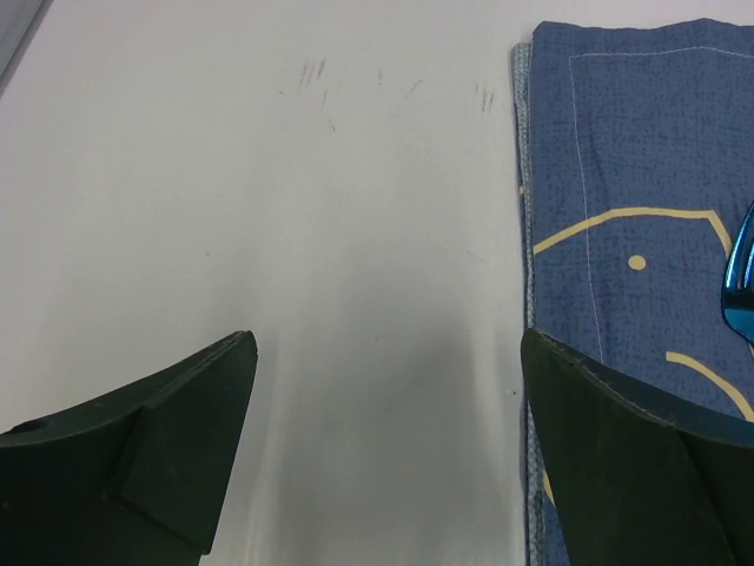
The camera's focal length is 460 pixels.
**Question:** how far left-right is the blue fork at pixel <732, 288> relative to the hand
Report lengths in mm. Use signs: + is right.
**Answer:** +141

